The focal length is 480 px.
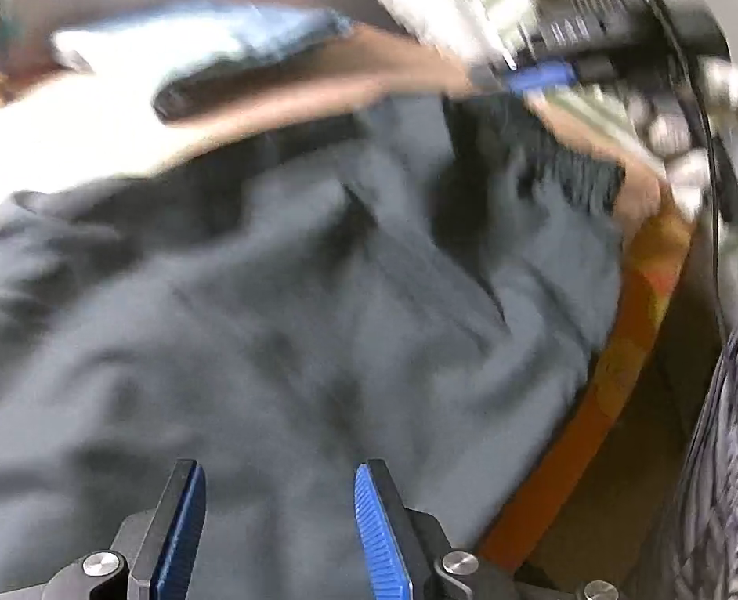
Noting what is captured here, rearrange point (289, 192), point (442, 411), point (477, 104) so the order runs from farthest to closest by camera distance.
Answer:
1. point (477, 104)
2. point (289, 192)
3. point (442, 411)

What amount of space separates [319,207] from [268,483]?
0.418 feet

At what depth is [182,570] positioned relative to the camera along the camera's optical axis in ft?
0.24

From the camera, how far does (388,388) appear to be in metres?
0.17

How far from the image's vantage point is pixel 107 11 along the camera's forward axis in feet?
1.33

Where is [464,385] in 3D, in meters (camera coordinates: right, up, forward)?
(0.038, -0.032, 0.181)

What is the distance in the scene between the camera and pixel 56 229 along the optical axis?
0.17 m

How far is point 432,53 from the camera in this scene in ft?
1.73

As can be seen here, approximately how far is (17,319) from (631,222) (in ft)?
1.34

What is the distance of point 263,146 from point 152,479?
17.6cm

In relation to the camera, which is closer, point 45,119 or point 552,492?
point 552,492

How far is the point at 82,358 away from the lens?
0.499 feet

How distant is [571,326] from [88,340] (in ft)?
0.67

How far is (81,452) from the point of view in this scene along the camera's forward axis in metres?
0.13

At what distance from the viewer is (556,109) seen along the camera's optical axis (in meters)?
0.53

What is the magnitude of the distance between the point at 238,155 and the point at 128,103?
163 mm

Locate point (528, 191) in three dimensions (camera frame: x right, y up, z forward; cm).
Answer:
(9.4, 6.3, 26.2)

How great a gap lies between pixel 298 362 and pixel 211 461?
0.161 ft

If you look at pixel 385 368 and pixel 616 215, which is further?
pixel 616 215

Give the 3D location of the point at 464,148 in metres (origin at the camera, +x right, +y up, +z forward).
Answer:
(0.057, 0.086, 0.260)

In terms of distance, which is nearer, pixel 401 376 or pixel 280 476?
pixel 280 476

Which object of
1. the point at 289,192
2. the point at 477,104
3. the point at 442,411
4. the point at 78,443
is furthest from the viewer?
the point at 477,104

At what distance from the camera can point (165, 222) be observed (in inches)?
7.77
